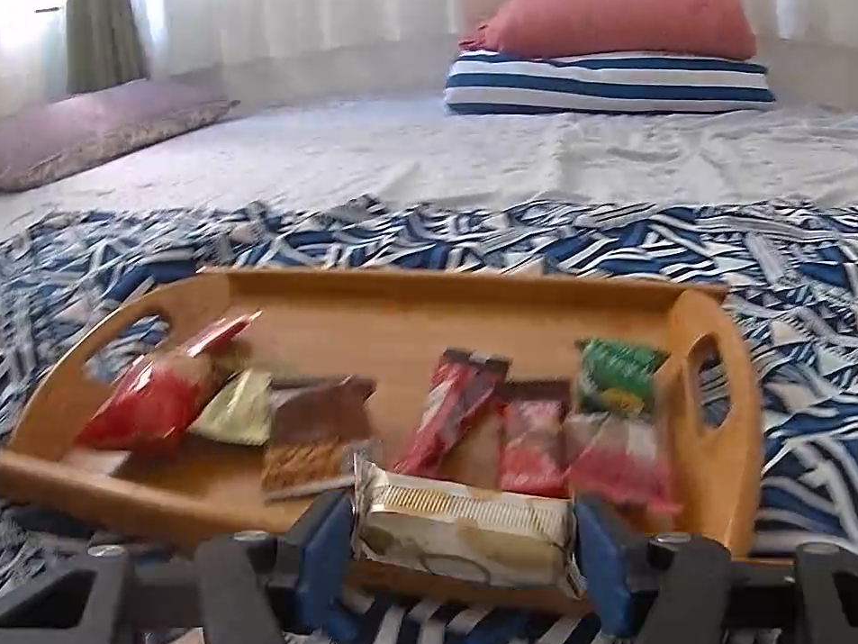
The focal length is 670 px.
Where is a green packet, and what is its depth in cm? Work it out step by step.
Location: (618, 372)
Opposite edges: (578, 373), (654, 381)
Apparent size = √((654 - 578)² + (381 - 373)²) = 76 px
Actual size ≈ 3.7 cm
Depth = focal length × actual size / apparent size = 670 × 3.7 / 76 = 32.6 cm
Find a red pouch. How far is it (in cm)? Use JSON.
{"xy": [164, 388], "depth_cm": 30.1}
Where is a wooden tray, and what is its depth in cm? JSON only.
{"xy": [383, 323], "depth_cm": 42.7}
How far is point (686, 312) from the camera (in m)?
0.385
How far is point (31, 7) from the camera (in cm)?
133.8
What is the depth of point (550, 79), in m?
1.205
